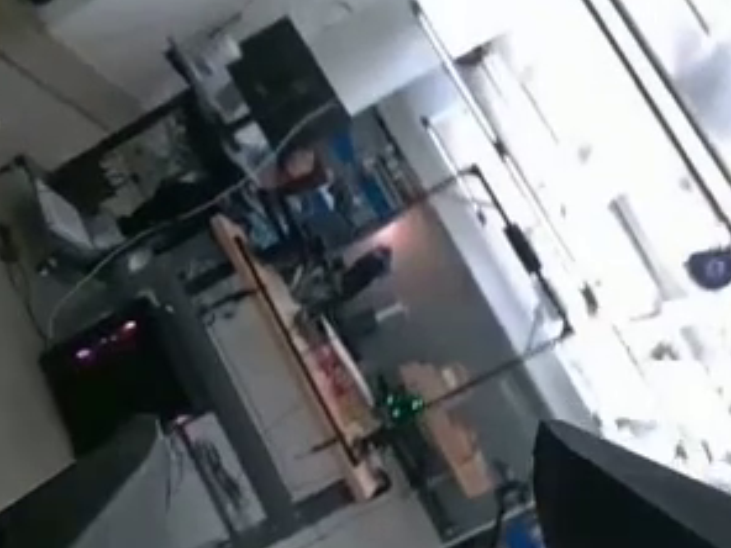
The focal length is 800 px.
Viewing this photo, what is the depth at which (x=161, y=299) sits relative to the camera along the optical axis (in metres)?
3.02

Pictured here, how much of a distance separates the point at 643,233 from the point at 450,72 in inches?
59.47

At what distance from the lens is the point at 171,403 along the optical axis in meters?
2.78

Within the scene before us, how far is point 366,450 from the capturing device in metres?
3.23

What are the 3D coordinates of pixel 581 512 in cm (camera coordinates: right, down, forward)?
(2.4, 2.7, 9.2)

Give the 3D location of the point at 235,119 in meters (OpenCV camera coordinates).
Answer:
(-0.533, -0.622, 3.241)

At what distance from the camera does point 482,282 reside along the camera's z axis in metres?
4.31

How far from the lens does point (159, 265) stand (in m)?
3.13

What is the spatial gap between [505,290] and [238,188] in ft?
5.32

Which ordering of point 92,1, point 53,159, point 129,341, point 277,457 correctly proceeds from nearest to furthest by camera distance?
point 129,341 < point 277,457 < point 53,159 < point 92,1

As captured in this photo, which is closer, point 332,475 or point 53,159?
point 332,475

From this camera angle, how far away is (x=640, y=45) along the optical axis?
2.68 m

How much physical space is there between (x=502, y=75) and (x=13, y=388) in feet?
11.69

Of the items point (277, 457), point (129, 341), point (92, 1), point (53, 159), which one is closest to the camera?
point (129, 341)

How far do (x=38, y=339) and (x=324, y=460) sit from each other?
4.063 feet

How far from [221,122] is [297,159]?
419mm

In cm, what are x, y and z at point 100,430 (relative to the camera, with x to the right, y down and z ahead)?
(-96.2, 56.6, 279.0)

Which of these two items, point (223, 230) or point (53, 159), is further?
point (53, 159)

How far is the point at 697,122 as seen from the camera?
2649 millimetres

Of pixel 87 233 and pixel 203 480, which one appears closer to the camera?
pixel 203 480

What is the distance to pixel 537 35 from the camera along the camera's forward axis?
5.09 m

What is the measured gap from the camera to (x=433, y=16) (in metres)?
5.27

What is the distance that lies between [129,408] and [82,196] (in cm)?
125.9
